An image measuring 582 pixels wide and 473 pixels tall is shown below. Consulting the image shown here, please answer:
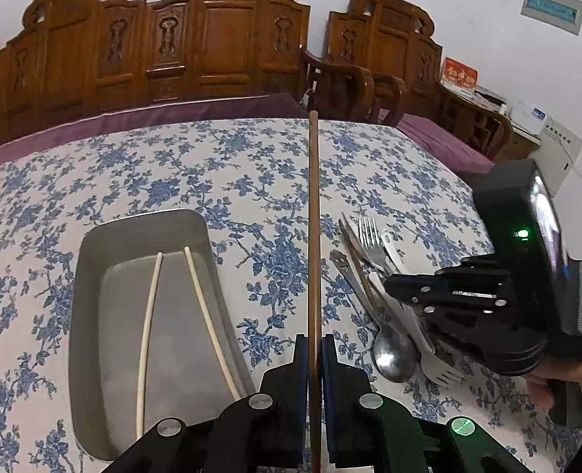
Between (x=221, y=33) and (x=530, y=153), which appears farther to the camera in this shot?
(x=530, y=153)

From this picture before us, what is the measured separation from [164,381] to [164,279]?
0.340 feet

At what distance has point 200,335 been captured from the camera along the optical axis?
0.231m

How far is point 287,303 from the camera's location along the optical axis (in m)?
0.272

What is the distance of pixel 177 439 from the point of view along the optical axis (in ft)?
0.193

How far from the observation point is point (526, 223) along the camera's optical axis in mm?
104

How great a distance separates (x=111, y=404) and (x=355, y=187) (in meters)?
0.425

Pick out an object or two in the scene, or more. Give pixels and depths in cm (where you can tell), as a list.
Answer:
- brown chopstick (314, 241)
- metal tray (90, 308): 20.9 cm
- bench (248, 109): 101.9 cm

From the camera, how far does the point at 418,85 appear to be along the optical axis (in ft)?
4.492

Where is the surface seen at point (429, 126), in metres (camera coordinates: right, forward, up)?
(0.653, 1.256, 0.556)

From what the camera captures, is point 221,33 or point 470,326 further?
point 221,33

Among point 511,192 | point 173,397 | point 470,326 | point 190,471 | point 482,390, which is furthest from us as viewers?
point 482,390

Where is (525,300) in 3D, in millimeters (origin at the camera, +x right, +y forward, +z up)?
(122, 116, -30)

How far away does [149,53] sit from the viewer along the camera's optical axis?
938mm

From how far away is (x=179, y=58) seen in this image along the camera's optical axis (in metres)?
0.994

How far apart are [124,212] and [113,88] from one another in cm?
98.7

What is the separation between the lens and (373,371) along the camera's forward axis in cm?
22.7

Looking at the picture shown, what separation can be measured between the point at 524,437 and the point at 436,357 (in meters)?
0.141
